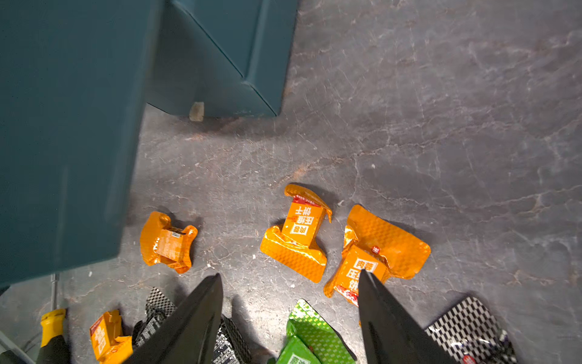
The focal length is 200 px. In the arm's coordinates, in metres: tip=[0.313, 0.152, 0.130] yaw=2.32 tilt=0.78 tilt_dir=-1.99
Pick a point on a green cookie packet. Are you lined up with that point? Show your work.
Green cookie packet: pixel (314, 345)
Spot straight below the gripper: (330, 259)
Gap right in the image ≈ -0.017 m
Gap up in the image ≈ -0.069 m
Image right, in the arm's axes = (cos(yaw), sin(yaw)) = (cos(2.32), sin(2.32)) = (-0.681, 0.732)
Image up, in the arm's axes = (-sin(yaw), cos(yaw)) = (-0.732, -0.681)
Move = gap right × image right + gap up × image up = -0.017 × (-0.681, 0.732) + (-0.069) × (-0.732, -0.681) = (0.062, 0.035) m
Goal = tip + move = (0.313, 0.152) + (0.062, 0.035) = (0.375, 0.187) m
Length of the move = √(0.062² + 0.035²) = 0.071 m
Lined up (within 0.02 m)? 0.071 ≥ 0.02, so no
